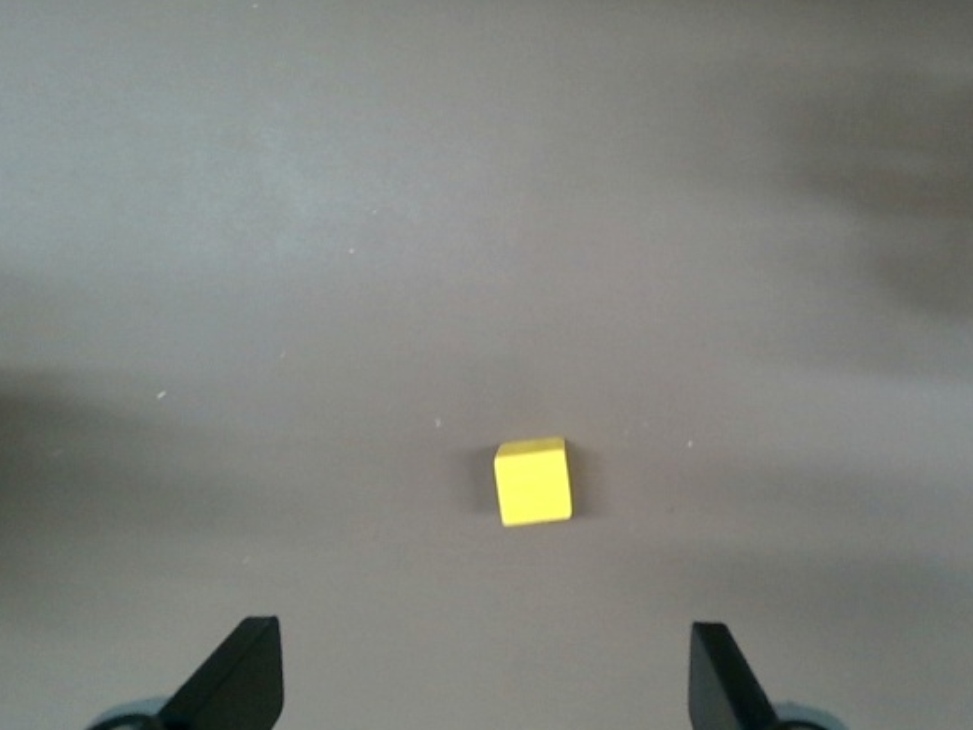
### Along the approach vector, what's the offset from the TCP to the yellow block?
31.6 centimetres.

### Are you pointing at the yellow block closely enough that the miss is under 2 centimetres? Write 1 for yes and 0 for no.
0

